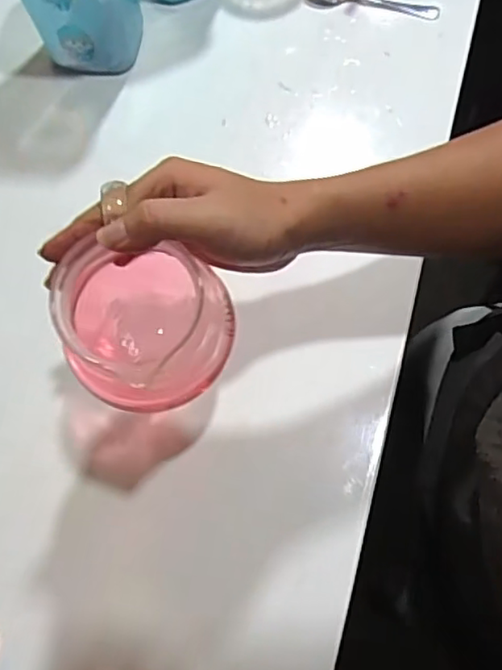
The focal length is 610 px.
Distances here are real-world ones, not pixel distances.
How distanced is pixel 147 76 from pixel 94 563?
431 mm

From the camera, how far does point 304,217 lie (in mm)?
335

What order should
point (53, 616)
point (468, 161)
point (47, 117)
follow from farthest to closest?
point (47, 117)
point (53, 616)
point (468, 161)

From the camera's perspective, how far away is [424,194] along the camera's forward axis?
34.8cm

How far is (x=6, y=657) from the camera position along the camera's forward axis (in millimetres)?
425

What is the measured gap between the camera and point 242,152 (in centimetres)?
55.9

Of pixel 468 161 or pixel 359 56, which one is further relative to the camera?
pixel 359 56

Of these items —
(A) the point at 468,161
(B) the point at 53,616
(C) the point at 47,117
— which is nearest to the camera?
(A) the point at 468,161

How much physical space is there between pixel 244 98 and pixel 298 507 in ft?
1.216

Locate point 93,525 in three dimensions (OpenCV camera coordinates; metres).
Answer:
(-0.110, 0.135, 0.451)

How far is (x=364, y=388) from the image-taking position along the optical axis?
466 millimetres

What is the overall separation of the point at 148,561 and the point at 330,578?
12.8 centimetres

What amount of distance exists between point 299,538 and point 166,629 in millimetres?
107

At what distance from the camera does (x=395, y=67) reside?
57.7cm

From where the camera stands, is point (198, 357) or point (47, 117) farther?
point (47, 117)

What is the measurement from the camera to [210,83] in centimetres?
57.5

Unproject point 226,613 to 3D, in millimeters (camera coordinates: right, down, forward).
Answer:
(-15, 190, 432)

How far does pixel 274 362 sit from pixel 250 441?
63 millimetres

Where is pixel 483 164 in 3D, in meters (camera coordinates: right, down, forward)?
(0.138, -0.100, 0.348)

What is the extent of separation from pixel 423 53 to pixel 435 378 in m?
0.336

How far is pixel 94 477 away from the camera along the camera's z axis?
46.1 cm

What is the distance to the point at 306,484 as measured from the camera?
45.5 centimetres
